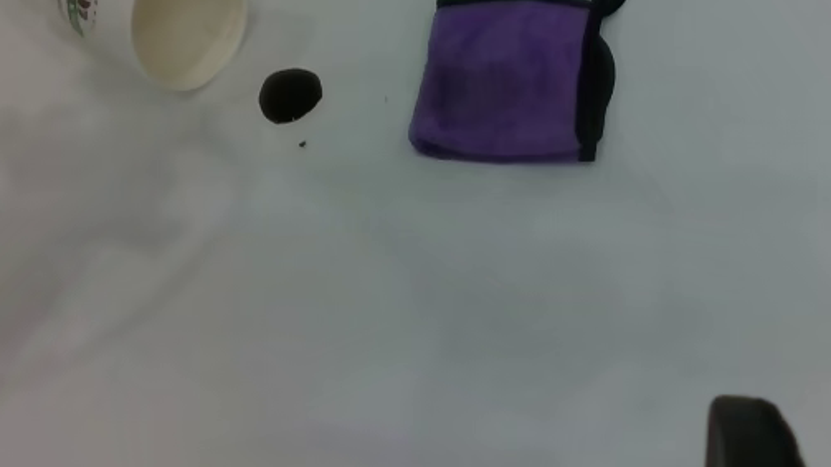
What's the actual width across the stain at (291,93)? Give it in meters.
I'd estimate 0.037 meters.
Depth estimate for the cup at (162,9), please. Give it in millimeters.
596 millimeters from the camera.
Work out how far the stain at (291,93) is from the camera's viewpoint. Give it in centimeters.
The depth is 61.1 centimeters.
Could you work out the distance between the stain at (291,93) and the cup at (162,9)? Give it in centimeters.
Roughly 8.8 centimeters in a straight line.
